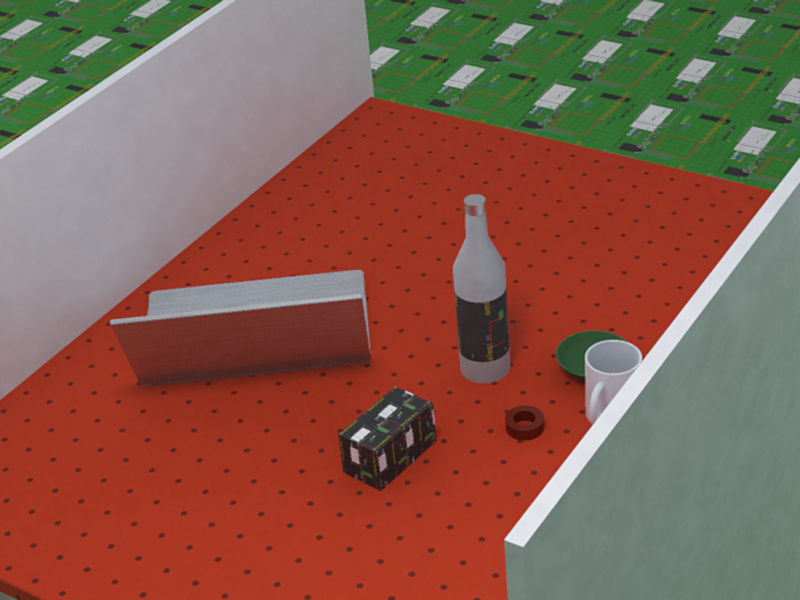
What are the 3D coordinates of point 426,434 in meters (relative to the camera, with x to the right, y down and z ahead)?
(0.038, 0.191, 2.241)

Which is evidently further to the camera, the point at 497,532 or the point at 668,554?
the point at 497,532

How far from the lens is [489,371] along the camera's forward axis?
2.355 m

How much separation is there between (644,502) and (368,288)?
94.9 cm

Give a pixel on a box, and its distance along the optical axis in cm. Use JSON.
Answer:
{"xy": [387, 438], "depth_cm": 217.2}

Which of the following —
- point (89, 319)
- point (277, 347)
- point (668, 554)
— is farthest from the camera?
point (89, 319)

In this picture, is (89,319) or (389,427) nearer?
(389,427)

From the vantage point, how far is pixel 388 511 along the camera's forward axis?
216.0 centimetres

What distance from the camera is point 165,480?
2.249 meters

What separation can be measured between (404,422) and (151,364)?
1.371 ft

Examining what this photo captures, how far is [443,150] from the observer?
9.620ft

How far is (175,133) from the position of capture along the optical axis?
2629mm

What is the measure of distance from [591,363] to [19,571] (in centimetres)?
84.5

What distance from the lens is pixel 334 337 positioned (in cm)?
233.6

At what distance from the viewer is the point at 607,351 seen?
7.449ft

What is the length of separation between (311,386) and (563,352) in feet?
1.262

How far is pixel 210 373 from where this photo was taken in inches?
94.92

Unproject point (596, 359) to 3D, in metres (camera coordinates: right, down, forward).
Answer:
(0.283, 0.086, 2.271)
